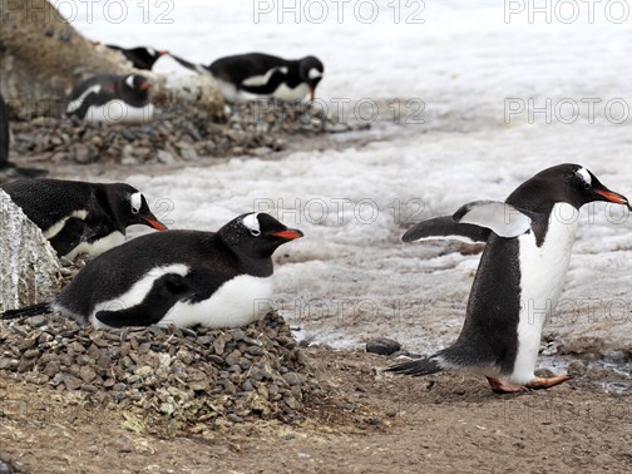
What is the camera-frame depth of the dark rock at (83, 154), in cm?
2146.9
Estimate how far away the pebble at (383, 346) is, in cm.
1332.4
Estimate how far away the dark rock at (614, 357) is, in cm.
1304.7
